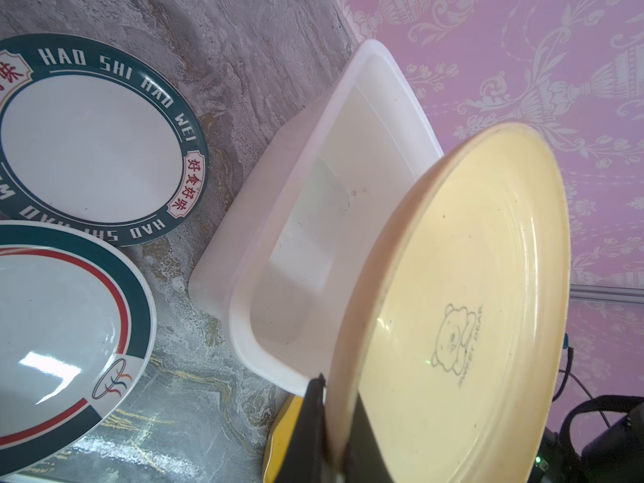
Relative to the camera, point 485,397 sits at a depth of 16.5 cm.
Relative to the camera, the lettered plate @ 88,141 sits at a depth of 26.5 cm.
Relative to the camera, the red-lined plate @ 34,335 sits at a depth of 23.7 cm.
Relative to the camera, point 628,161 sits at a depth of 50.0 cm.
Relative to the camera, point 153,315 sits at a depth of 27.7 cm.
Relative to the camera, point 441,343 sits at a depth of 13.2 cm.
